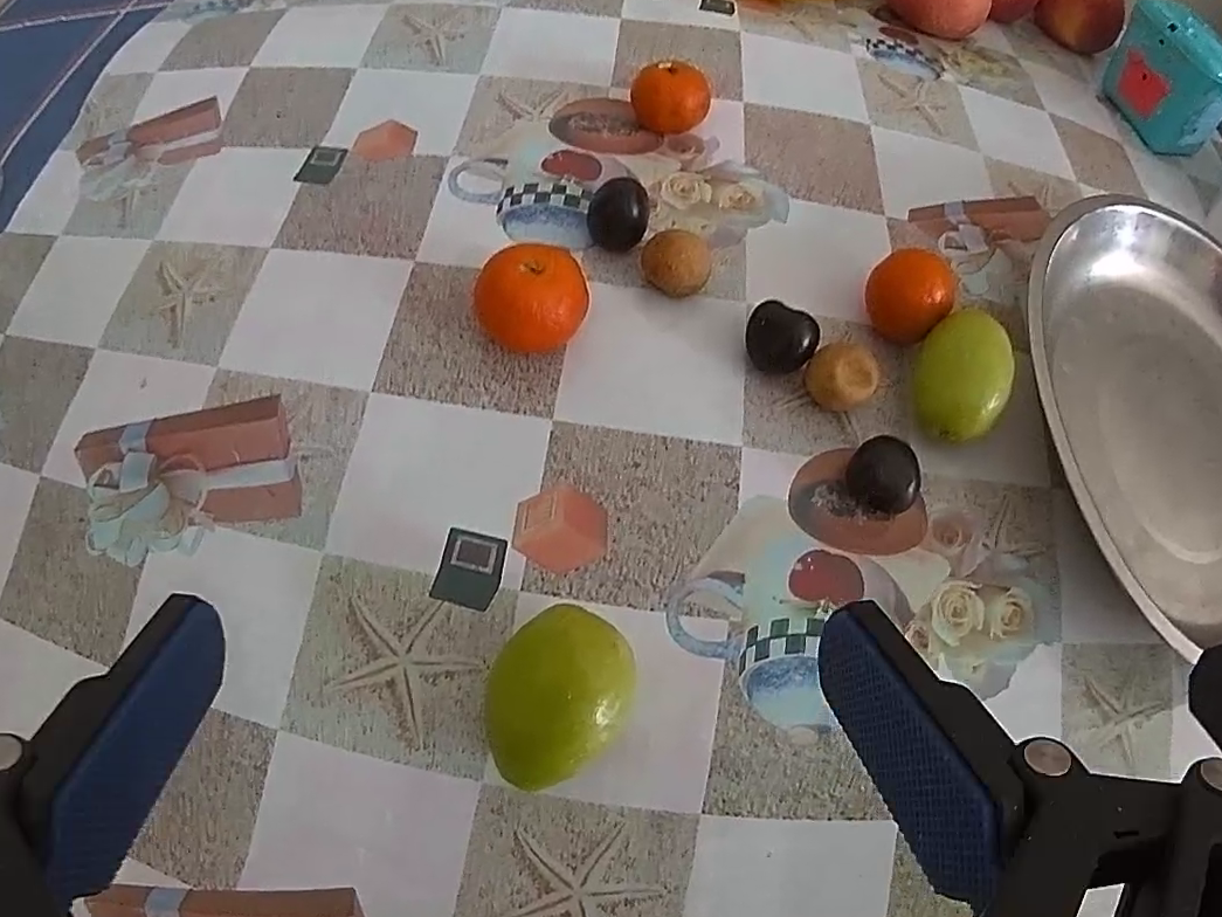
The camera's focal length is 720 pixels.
[request] Judging by the image, which way, down or up, should the small brown fruit at (x=675, y=260) go to reach the green fruit at (x=558, y=698)?
[reply] down
[request] Relative to where the small brown fruit at (x=675, y=260) is, is the green fruit at (x=558, y=698) closer to the lens or farther from it?
[reply] closer
[request] Is the orange at (x=532, y=291) narrow enough for the fingers, given they open to 8.2 cm?
[reply] yep
[request] To move the small brown fruit at (x=675, y=260) onto the spot where the orange at (x=532, y=291) is, which way and how far in camera left/right, up/down and forward/back? A rough figure will do.
[reply] 5 cm left, 1 cm down, 2 cm back
